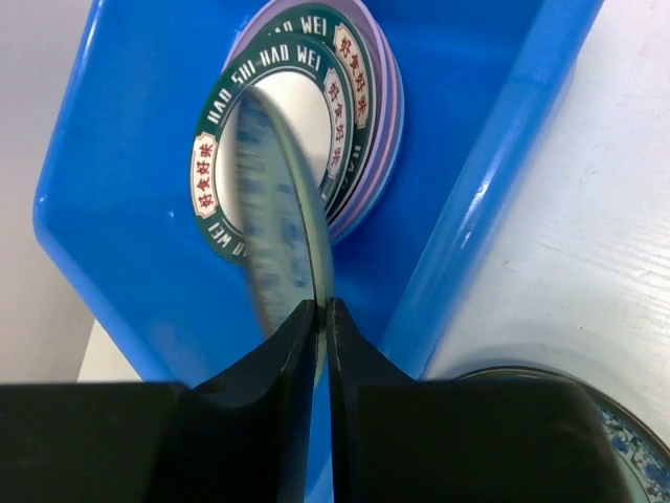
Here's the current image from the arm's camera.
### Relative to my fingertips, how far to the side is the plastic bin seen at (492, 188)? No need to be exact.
2 inches right.

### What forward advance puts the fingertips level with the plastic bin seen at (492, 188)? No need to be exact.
1 inch.

